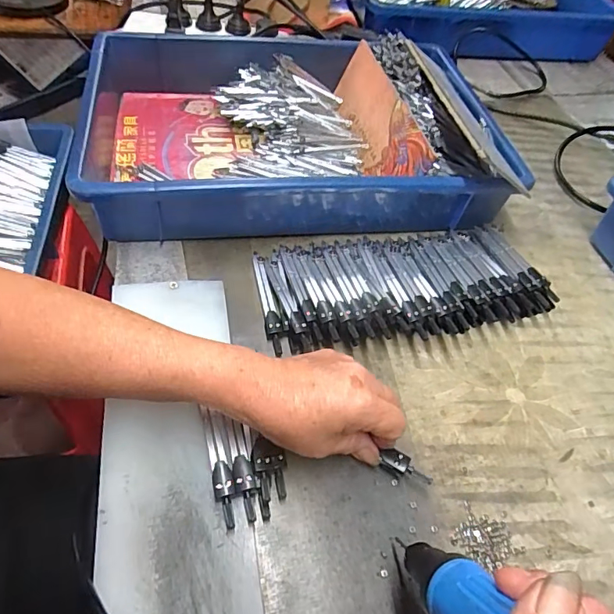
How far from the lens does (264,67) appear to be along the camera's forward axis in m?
0.562

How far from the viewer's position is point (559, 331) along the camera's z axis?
43.2 cm

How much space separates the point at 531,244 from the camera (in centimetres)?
49.9

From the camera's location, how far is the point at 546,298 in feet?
1.378

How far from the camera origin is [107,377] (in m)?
0.273

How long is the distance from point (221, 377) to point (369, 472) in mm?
134

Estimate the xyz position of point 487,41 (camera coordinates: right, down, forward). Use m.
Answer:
(0.281, -0.413, 0.720)

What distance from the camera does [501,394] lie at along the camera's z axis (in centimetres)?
38.7

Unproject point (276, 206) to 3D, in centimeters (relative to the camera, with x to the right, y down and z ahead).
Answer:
(-3.0, -10.1, 46.8)

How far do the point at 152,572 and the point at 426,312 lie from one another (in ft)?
0.888

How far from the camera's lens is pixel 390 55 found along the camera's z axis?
1.765 feet

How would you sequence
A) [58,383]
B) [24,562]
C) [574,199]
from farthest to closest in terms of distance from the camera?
[574,199], [24,562], [58,383]

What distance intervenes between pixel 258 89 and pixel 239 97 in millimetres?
25

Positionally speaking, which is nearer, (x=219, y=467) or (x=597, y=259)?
(x=219, y=467)

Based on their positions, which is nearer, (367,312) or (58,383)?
(58,383)

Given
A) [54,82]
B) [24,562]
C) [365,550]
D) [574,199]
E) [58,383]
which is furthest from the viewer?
[54,82]

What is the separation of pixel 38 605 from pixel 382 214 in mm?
445

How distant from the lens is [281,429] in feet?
0.926

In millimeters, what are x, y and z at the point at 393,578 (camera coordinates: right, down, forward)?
(55, 172, 294)

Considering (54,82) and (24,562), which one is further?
(54,82)

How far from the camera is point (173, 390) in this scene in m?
0.279

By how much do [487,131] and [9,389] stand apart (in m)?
0.487

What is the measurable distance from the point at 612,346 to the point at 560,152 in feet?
0.946
